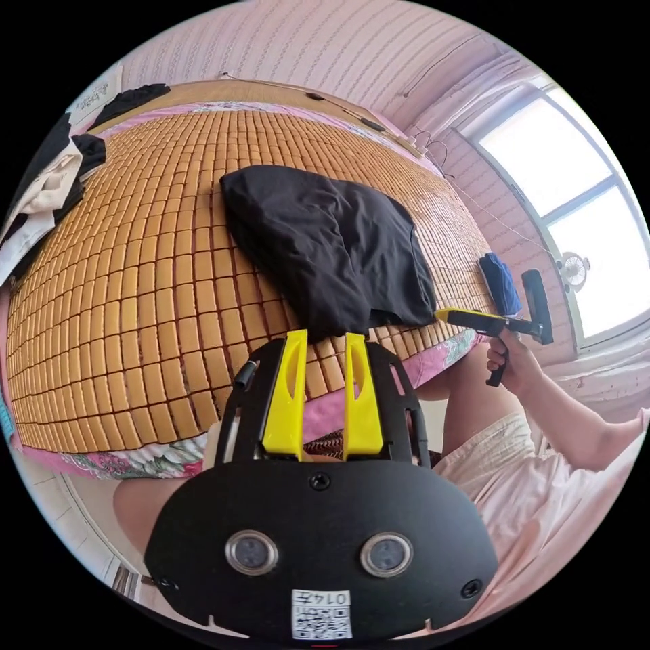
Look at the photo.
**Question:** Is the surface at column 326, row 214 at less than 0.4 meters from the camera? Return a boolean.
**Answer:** true

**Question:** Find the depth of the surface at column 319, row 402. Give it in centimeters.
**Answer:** about 21.2 centimeters

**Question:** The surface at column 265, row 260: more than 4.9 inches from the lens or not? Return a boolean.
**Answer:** true

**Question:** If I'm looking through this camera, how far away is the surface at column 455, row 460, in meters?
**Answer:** about 0.264 meters

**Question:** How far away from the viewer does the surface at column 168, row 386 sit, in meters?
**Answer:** about 0.148 meters

